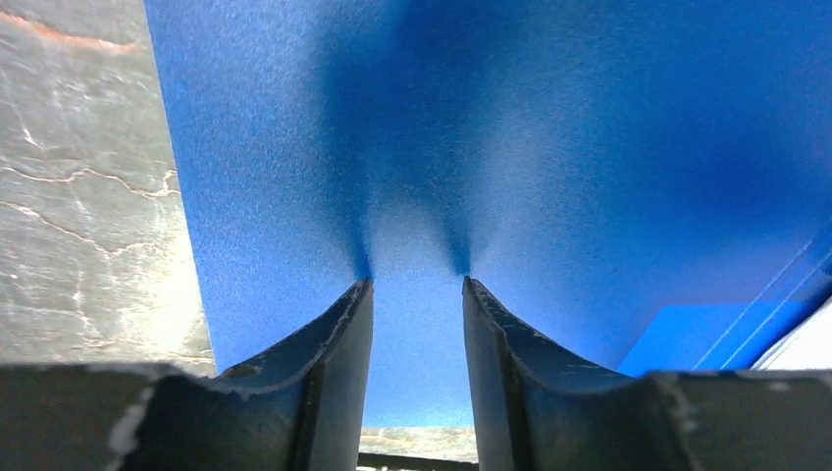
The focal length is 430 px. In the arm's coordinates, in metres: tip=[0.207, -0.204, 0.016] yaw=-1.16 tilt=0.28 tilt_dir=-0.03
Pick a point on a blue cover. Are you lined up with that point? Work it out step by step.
Blue cover: pixel (567, 147)
Going straight down, the gripper lands at: (414, 270)
Error right in the image ≈ 0.049 m
Error up in the image ≈ 0.047 m
Image right, in the arm's axes = (cos(yaw), sin(yaw)) = (cos(-1.16), sin(-1.16)) = (0.399, -0.917)
Image up, in the arm's axes = (-sin(yaw), cos(yaw)) = (0.917, 0.399)
Move = error right × image right + error up × image up = 0.049 × (0.399, -0.917) + 0.047 × (0.917, 0.399) = (0.063, -0.026) m
Goal = tip + move = (0.207, -0.204) + (0.063, -0.026) = (0.270, -0.230) m
Distance to move = √(0.063² + (-0.026)²) = 0.068 m
Lined up (within 0.02 m)? 0.068 ≥ 0.02, so no
